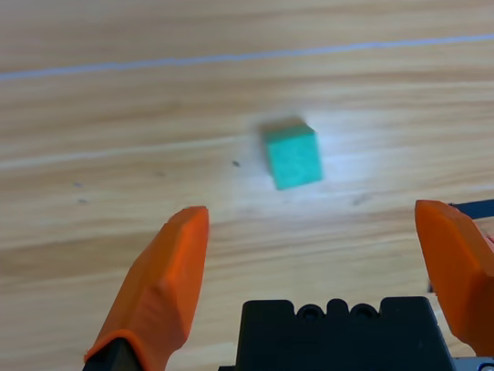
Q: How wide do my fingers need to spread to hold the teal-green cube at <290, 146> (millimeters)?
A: 39 mm.
